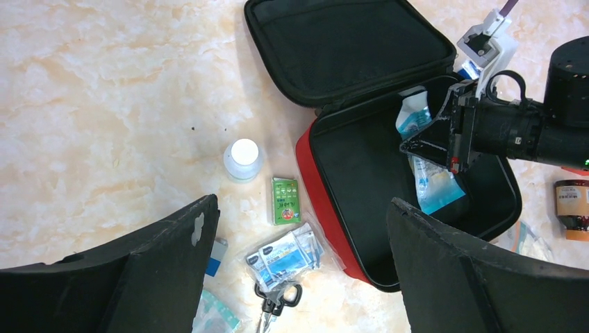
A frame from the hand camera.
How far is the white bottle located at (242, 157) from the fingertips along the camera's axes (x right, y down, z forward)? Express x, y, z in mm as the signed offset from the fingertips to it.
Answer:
(-60, -28, 167)
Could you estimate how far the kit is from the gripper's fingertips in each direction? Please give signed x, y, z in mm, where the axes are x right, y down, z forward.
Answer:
(67, -171, 246)
